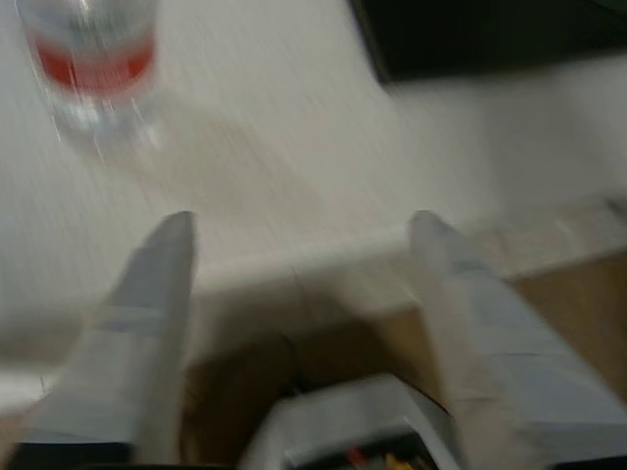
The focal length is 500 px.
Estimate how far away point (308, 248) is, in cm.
33.6
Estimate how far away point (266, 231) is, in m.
0.332
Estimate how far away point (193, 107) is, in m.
0.346
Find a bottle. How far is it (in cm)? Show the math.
Location: (94, 55)
Endpoints: (35, 63), (154, 63)
Size in the image = 154 - 35 = 119 px
Physical size ≈ 6.0 cm
Distance = focal length × physical size / size in the image = 500 × 6.0 / 119 = 25.2 cm
